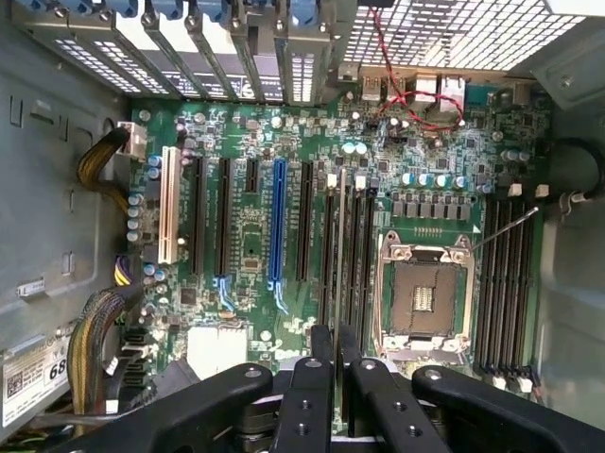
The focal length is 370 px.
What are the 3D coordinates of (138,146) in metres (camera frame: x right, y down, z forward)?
(-0.116, -0.060, 0.264)

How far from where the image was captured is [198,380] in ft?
0.763

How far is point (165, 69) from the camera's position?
0.221m

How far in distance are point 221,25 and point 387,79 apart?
136 mm

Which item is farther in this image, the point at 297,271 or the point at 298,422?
the point at 297,271

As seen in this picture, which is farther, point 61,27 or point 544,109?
point 544,109

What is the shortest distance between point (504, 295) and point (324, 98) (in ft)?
0.677

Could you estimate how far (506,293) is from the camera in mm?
287

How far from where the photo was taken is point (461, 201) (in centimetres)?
28.4

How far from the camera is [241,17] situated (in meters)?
0.172

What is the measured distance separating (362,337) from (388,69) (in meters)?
0.194

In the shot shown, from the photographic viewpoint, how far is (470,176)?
0.284 metres

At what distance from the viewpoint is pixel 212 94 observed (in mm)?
267

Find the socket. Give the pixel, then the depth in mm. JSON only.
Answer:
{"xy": [423, 300], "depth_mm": 287}

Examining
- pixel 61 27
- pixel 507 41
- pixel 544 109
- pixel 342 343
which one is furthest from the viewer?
pixel 544 109

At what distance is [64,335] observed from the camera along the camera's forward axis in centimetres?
22.6

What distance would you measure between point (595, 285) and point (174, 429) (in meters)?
0.273

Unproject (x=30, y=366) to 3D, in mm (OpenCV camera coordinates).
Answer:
(-146, 73, 198)
